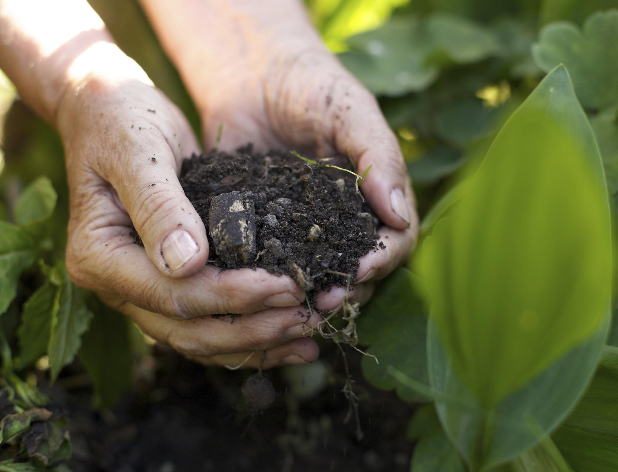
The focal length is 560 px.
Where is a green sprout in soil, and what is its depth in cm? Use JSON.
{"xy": [338, 168], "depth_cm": 28.0}
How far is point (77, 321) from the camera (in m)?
0.31
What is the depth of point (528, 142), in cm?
18.1
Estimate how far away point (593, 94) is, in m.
0.33
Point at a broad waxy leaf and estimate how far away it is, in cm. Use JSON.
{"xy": [523, 247], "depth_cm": 18.2}
